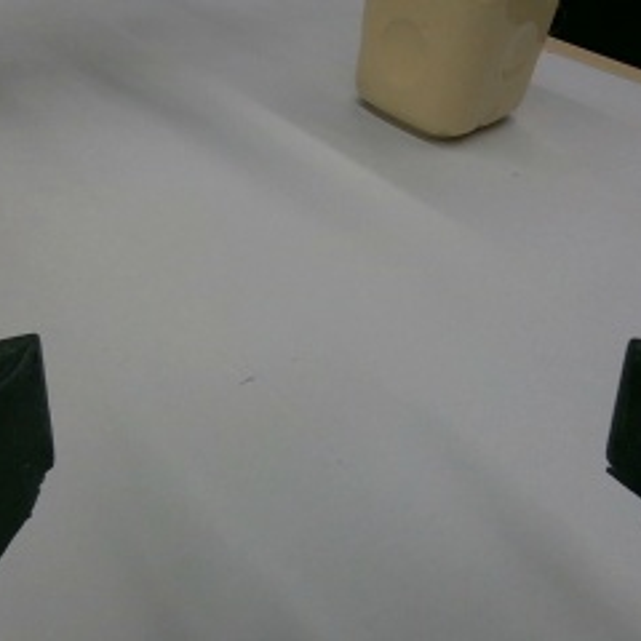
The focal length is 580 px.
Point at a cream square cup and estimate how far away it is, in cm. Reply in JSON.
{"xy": [447, 49], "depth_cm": 28.8}
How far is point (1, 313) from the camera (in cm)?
21.2
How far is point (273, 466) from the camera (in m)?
0.17
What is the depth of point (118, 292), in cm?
22.4
